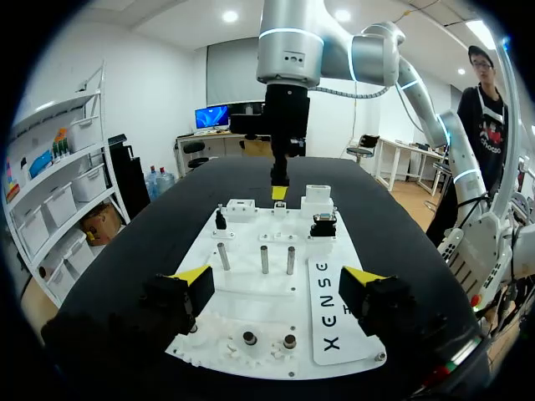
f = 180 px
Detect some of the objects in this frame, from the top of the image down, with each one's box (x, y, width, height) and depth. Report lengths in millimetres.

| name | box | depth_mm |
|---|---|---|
| computer monitor | [195, 105, 34, 24] | 2656 |
| white desk | [175, 131, 71, 47] | 2524 |
| white desk | [374, 138, 70, 57] | 2368 |
| black stool | [183, 141, 26, 28] | 1981 |
| water bottle | [145, 165, 14, 36] | 1640 |
| water bottle | [156, 167, 19, 28] | 1674 |
| white assembly board | [166, 200, 220, 179] | 162 |
| metal peg | [217, 242, 14, 29] | 190 |
| metal peg | [287, 246, 8, 29] | 184 |

